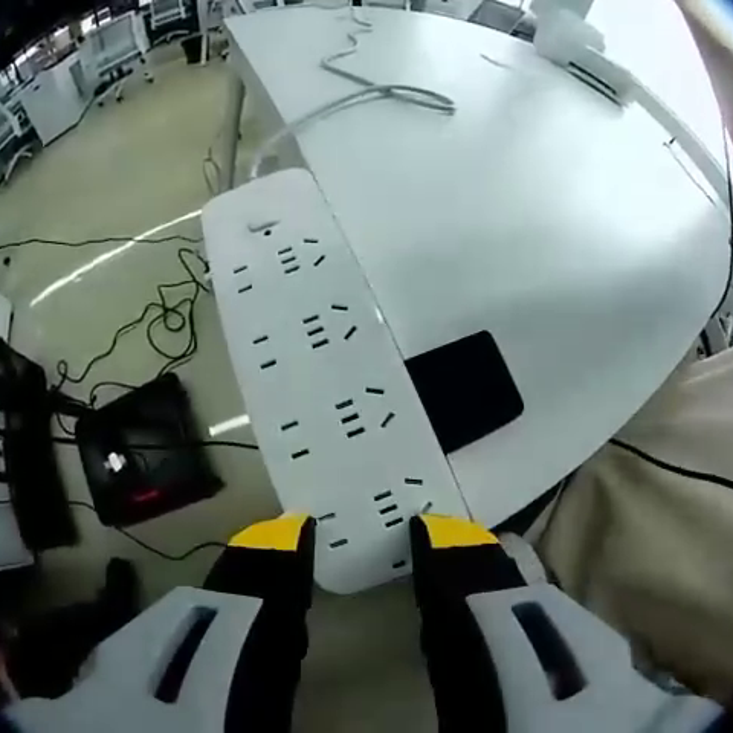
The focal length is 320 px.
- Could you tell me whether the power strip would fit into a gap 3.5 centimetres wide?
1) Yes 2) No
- 2
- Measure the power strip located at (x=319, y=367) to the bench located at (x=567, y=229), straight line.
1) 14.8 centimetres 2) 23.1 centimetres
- 2
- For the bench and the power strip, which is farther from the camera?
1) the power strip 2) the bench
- 2
